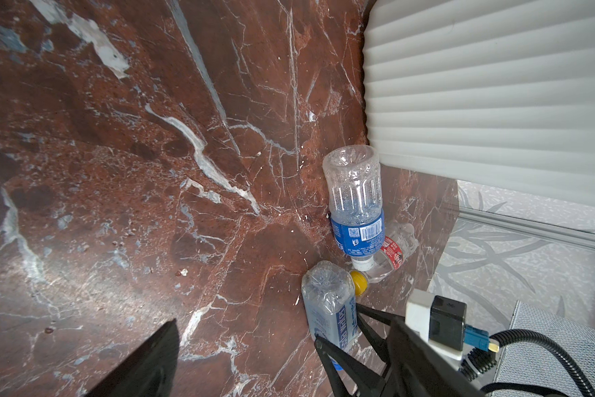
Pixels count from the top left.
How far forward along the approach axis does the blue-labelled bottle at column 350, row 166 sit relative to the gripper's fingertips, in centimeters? 17.1 centimeters
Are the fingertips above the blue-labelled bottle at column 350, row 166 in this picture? no
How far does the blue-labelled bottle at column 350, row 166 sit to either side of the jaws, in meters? 0.075 meters to the right
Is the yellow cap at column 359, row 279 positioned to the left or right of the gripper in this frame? right
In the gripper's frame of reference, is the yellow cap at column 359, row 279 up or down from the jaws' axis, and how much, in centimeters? 14.8 centimeters down
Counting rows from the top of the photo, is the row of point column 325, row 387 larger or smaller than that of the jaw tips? larger
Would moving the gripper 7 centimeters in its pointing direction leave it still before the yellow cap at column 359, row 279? yes
